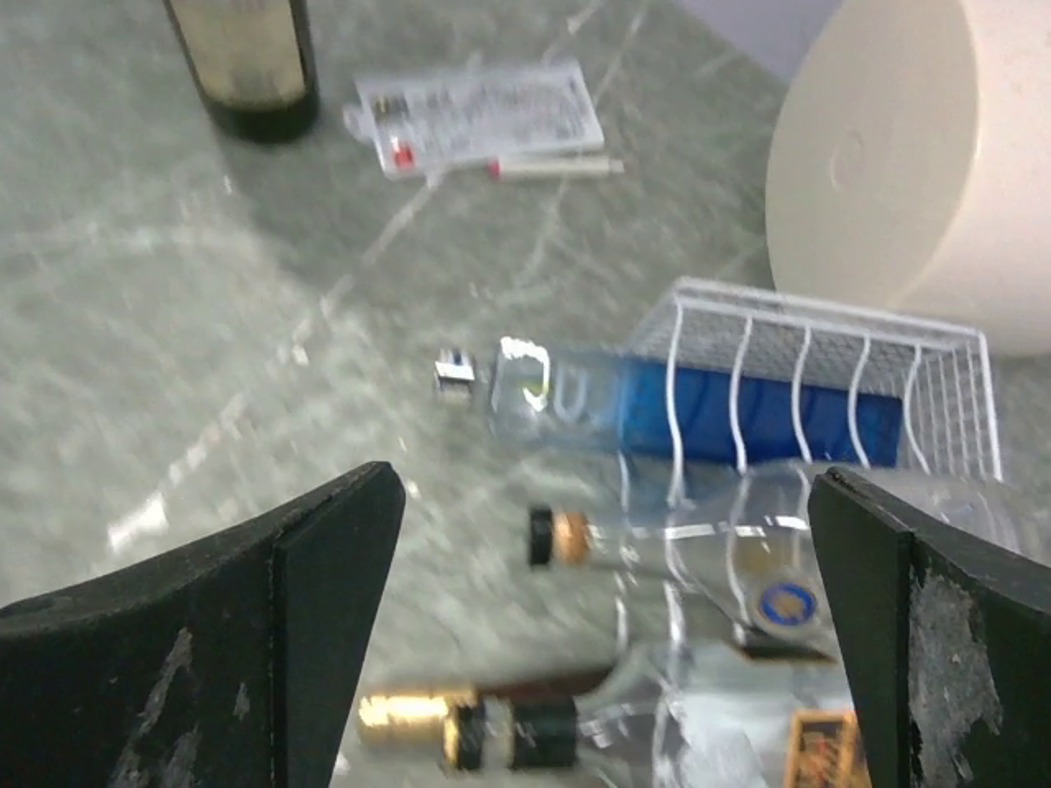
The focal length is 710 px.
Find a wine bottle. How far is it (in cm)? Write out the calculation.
Pixel: (243, 36)
Opposite edges: (193, 76), (313, 58)
Size in pixels = sqrt((313 - 193)**2 + (76 - 58)**2) = 121 px
Actual size ~ 7.1 cm
Depth = focal length * actual size / size in pixels = 710 * 7.1 / 121 = 41.7 cm
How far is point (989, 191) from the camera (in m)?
0.362
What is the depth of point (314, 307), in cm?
46.8
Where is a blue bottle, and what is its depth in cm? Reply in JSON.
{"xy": [577, 398], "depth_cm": 43.2}
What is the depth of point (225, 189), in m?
0.472
